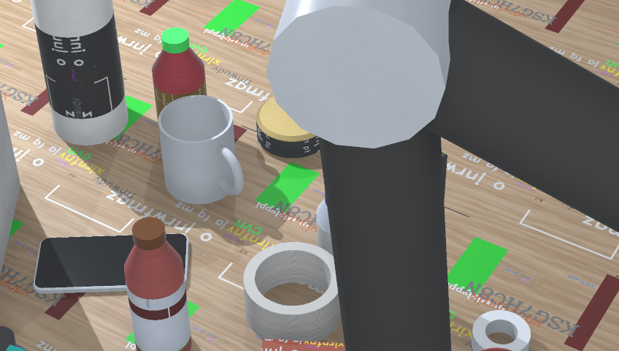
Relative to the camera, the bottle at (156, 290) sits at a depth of 1.3 meters.
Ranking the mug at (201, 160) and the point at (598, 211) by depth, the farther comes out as the mug at (201, 160).
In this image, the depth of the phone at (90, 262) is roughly 1.4 meters.
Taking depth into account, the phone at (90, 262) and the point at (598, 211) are 0.7 meters apart.
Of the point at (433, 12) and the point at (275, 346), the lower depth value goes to the point at (433, 12).
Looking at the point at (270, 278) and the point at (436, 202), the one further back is the point at (270, 278).
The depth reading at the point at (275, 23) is 1.7 meters.
